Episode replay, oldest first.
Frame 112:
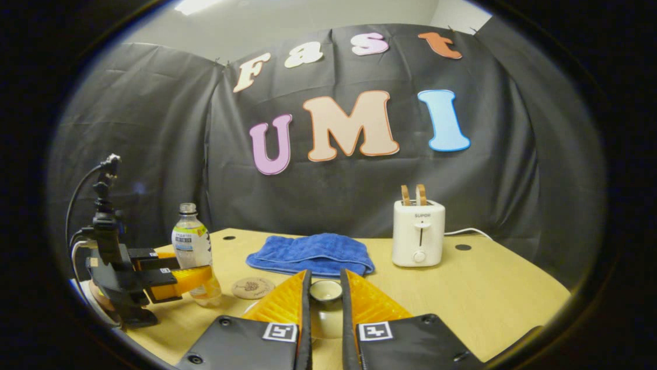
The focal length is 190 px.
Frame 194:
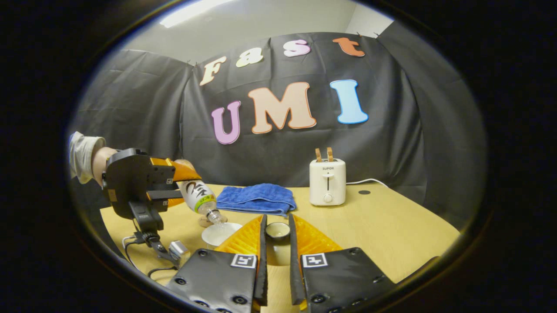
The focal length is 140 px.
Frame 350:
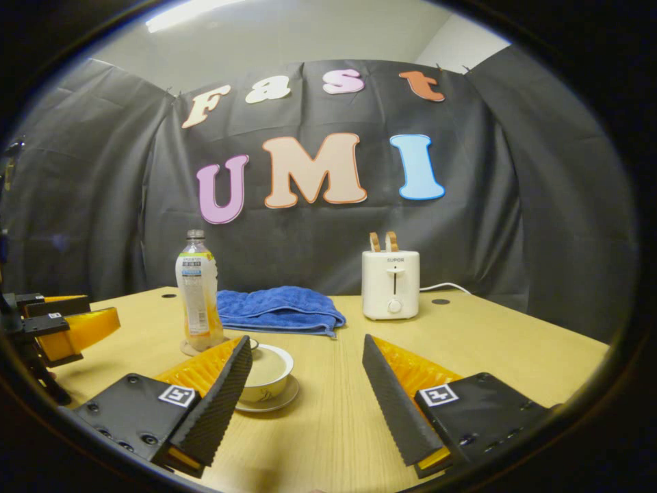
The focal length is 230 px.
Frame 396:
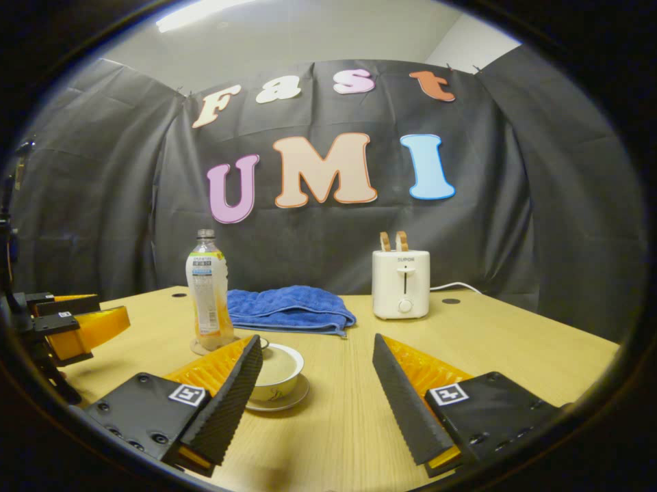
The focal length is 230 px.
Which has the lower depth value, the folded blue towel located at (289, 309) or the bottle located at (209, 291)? bottle
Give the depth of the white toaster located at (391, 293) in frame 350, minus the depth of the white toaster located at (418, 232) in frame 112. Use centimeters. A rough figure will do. 7
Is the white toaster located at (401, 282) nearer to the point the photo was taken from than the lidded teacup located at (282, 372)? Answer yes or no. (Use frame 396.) no
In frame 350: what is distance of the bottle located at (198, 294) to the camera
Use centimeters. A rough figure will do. 26
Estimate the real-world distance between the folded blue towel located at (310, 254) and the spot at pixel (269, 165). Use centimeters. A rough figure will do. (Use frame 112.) 59
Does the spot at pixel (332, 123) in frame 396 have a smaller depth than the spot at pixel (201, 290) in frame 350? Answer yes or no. no
